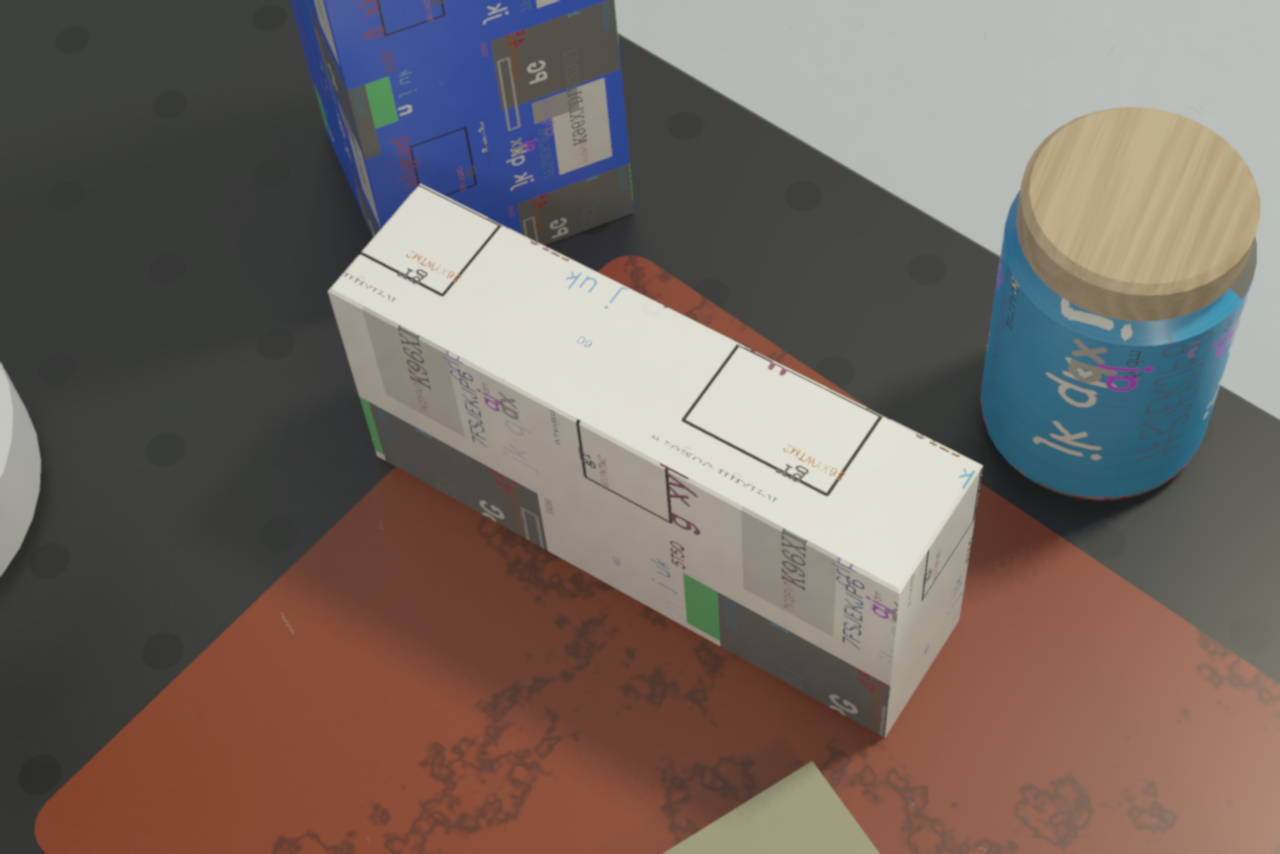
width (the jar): 61mm
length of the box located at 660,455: 183mm
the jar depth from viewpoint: 533mm
